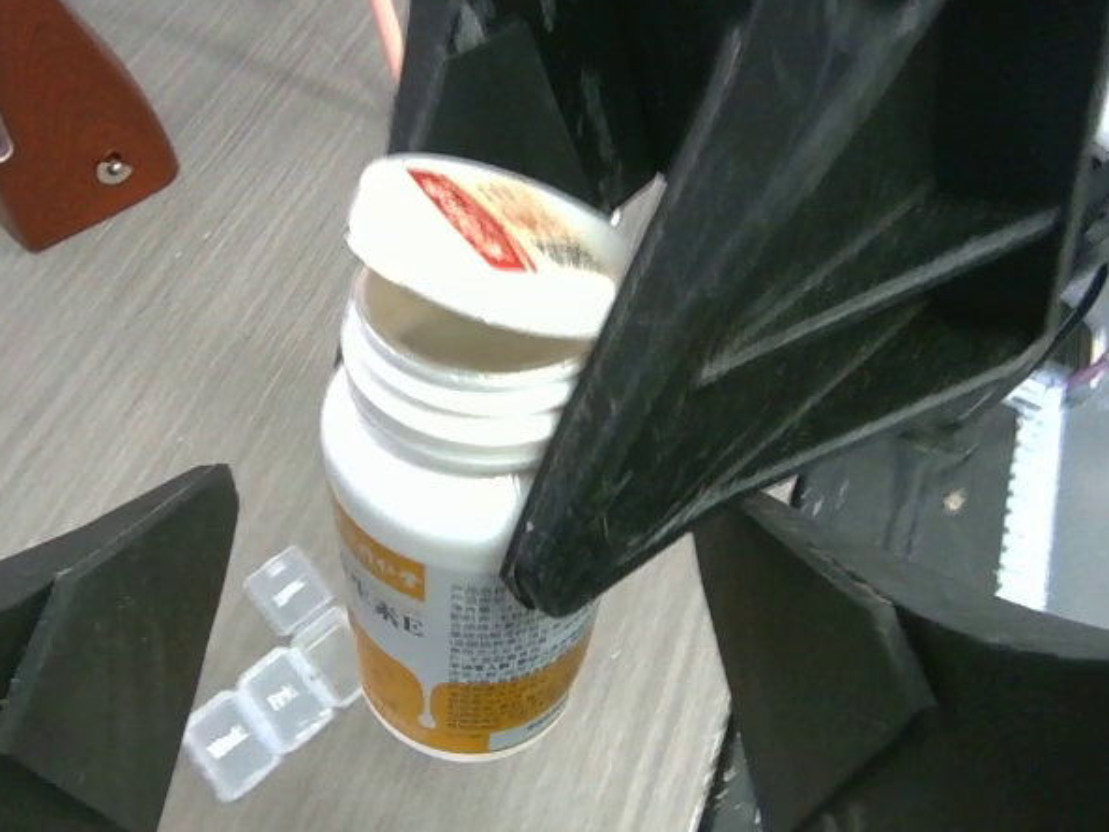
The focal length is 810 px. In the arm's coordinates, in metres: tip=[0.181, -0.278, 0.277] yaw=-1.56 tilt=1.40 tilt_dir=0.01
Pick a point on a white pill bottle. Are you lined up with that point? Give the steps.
White pill bottle: at (494, 260)
Spot straight below the gripper: (457, 484)
Gap right in the picture: about 0.004 m
Gap up in the picture: about 0.002 m
Picture right, in the arm's axes = (cos(yaw), sin(yaw)) = (cos(-1.56), sin(-1.56)) = (0.011, -1.000)
Picture up, in the arm's axes = (-sin(yaw), cos(yaw)) = (1.000, 0.011)
Move = gap right * picture right + gap up * picture up = 0.004 * (0.011, -1.000) + 0.002 * (1.000, 0.011) = (0.002, -0.004) m
Target = tip + move = (0.181, -0.278) + (0.002, -0.004) = (0.183, -0.282) m
Length of the move = sqrt(0.002^2 + (-0.004)^2) = 0.004 m
Lined up (within 0.02 m)? 0.004 < 0.02, so yes
